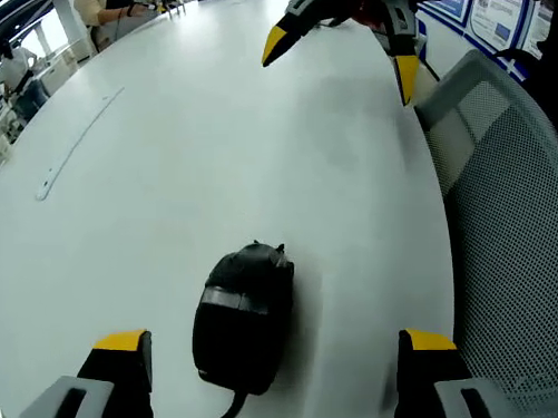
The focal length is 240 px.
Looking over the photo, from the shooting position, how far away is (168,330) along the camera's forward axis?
169 mm

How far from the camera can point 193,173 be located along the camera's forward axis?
0.835 feet

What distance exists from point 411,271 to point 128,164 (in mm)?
359

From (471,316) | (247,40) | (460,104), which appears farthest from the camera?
(247,40)

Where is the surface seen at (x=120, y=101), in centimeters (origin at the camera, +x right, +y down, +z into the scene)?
(-32.4, -22.6, 37.0)

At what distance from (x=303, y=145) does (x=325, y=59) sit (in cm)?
27.2

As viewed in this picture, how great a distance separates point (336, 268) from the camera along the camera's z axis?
0.196m

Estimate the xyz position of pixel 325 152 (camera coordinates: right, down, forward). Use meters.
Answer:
(0.053, -0.066, 0.264)

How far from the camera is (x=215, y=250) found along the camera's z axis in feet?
0.680

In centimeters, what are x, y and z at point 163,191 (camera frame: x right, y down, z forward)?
(-13.0, -2.2, 24.4)

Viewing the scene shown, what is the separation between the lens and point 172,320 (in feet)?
0.570

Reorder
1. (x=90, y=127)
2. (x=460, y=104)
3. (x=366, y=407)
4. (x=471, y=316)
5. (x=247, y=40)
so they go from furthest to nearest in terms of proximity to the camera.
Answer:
(x=247, y=40), (x=90, y=127), (x=460, y=104), (x=471, y=316), (x=366, y=407)

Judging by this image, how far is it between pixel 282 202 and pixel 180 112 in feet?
0.750

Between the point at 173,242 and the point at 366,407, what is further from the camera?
the point at 173,242

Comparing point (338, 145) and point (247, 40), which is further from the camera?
point (247, 40)

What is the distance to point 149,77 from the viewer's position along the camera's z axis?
41.2 centimetres

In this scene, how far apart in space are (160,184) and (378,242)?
0.791ft

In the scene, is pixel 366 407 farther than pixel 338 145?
No

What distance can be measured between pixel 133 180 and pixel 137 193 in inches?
1.06

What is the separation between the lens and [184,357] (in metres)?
0.157

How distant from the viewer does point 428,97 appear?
29.2 centimetres

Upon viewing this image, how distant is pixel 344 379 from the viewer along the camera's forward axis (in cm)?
14.7

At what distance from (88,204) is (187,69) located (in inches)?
13.14
